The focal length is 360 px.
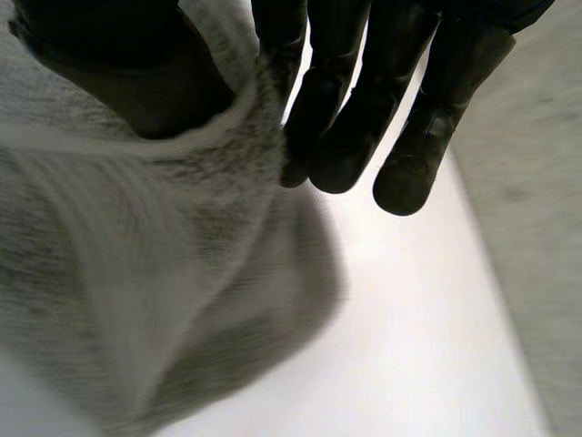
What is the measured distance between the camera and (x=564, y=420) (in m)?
0.51

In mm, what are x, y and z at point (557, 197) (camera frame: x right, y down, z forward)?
(387, -26, 509)

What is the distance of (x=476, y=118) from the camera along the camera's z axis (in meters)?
0.59

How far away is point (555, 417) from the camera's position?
1.676ft

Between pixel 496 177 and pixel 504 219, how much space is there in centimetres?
6.9

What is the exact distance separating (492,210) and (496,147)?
0.334ft

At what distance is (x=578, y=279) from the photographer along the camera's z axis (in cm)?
49.4

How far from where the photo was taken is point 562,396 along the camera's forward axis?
20.10 inches

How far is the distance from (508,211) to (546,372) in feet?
0.80

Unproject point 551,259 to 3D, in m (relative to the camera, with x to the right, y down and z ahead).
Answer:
(0.384, 0.063, 0.517)

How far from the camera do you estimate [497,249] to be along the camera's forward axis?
0.57 m

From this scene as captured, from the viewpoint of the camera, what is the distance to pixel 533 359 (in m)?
0.53

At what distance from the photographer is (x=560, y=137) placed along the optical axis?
0.50m

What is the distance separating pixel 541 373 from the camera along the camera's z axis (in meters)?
0.52

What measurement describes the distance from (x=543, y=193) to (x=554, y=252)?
8.7cm

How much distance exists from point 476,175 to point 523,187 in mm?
71

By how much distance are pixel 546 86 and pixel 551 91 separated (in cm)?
1.0

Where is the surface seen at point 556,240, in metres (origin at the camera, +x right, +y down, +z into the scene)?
(0.387, 0.037, 0.512)
